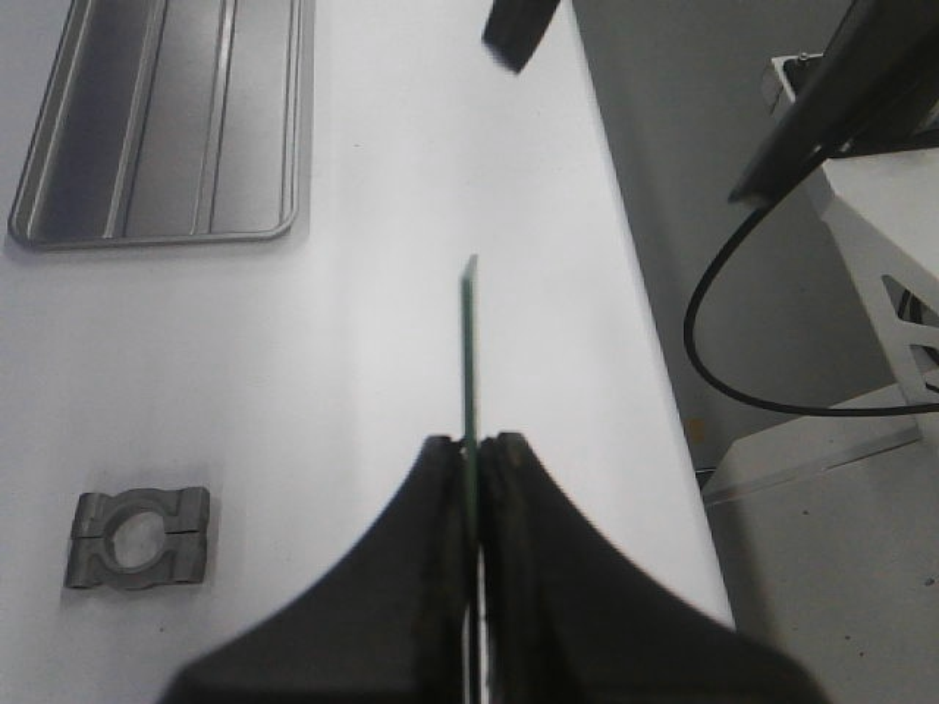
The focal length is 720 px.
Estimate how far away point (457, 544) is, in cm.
9.4
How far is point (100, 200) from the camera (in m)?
0.391
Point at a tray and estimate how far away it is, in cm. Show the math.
Pixel: (165, 140)
Opposite edges: (37, 123), (298, 123)
Apparent size = 298 - 37 = 261 px
Real size ≈ 14.3 cm
Distance = focal length * real size / apparent size = 720 * 14.3 / 261 = 39.4 cm
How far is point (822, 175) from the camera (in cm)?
43.6
